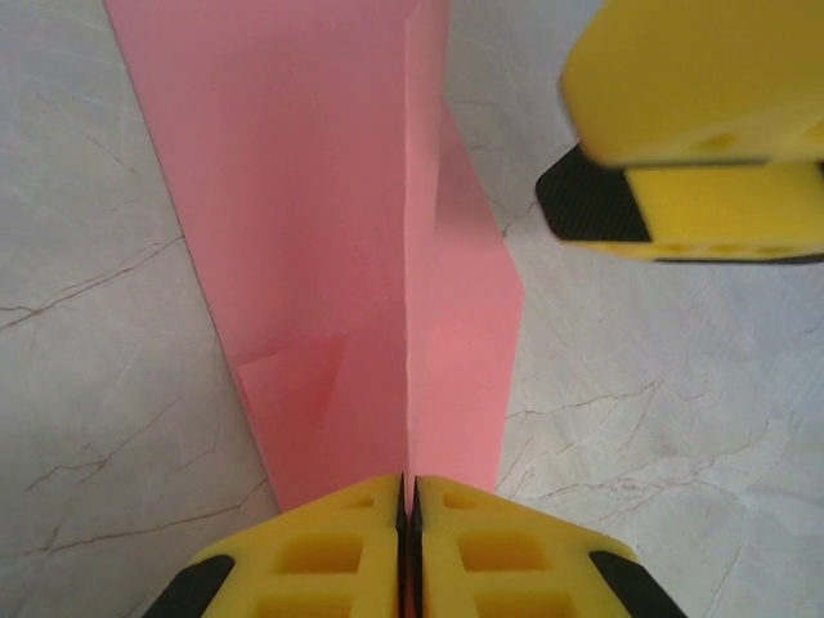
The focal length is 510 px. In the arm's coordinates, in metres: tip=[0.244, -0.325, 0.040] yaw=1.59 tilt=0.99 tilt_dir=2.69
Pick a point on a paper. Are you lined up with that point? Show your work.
Paper: at (323, 232)
Spot straight below the gripper: (347, 505)
Offset right in the picture ≈ -0.011 m
Offset up in the picture ≈ 0.064 m
Picture right, in the arm's axes = (cos(yaw), sin(yaw)) = (cos(1.59), sin(1.59)) = (-0.019, 1.000)
Picture up, in the arm's axes = (-sin(yaw), cos(yaw)) = (-1.000, -0.019)
Move = offset right × picture right + offset up × picture up = -0.011 × (-0.019, 1.000) + 0.064 × (-1.000, -0.019) = (-0.064, -0.012) m
Goal = tip + move = (0.244, -0.325) + (-0.064, -0.012) = (0.180, -0.337) m
Length of the move = √((-0.064)² + (-0.012)²) = 0.065 m
Lined up (within 0.02 m)? 0.065 ≥ 0.02, so no
